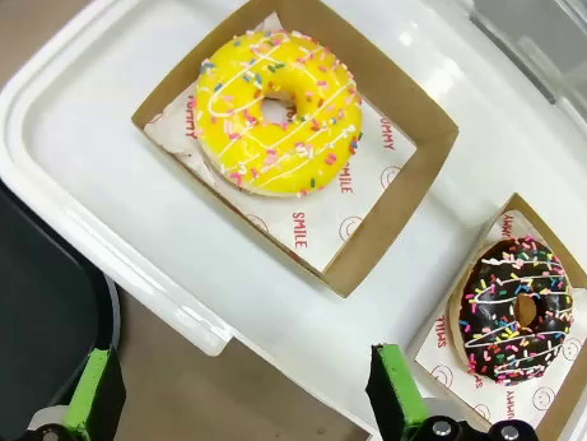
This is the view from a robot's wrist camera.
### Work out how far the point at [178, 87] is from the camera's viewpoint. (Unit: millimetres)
236 mm

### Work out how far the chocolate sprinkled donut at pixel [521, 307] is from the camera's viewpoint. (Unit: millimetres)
264 mm

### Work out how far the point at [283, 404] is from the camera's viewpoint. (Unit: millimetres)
250 mm

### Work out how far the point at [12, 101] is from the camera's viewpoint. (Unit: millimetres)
207 mm

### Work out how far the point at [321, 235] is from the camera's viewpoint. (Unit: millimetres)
264 mm

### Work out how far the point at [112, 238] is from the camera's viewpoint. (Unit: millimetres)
216 mm

